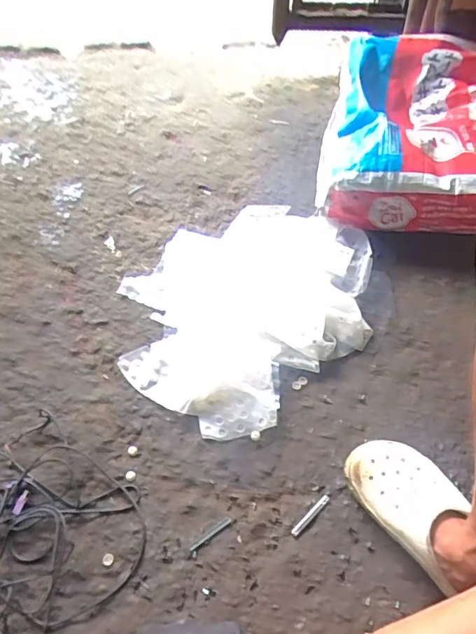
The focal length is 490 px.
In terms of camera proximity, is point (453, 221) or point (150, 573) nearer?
point (150, 573)

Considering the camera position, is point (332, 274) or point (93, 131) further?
point (93, 131)

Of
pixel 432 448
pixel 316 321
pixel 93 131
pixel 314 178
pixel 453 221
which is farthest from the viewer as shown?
pixel 93 131

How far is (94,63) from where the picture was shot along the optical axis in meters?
1.332

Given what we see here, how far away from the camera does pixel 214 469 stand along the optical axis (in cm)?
70.1

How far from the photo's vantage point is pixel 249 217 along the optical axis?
38.72 inches

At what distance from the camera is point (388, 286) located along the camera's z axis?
33.38 inches

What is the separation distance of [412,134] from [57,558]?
89.8cm

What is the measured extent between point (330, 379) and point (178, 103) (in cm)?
82.7

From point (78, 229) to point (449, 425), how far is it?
2.510ft

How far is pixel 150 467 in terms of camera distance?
2.329 ft

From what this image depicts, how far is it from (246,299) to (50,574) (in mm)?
501

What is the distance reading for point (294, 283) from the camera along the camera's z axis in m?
0.865

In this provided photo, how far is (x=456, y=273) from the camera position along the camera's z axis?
2.871ft

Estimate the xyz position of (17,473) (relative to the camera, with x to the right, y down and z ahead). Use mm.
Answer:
(-321, 228, 709)

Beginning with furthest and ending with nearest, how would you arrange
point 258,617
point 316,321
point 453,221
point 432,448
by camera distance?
1. point 453,221
2. point 316,321
3. point 432,448
4. point 258,617

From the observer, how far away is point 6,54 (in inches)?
54.26

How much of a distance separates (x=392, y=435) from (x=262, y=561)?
253 millimetres

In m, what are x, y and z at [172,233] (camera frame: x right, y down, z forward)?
(-0.130, -0.166, 0.967)

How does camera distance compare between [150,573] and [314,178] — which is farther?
[314,178]

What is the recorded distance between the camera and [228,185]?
1.027m

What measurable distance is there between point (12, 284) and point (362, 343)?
0.648 meters

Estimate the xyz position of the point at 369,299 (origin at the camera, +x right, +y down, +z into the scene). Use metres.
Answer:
(0.225, -0.030, 0.831)
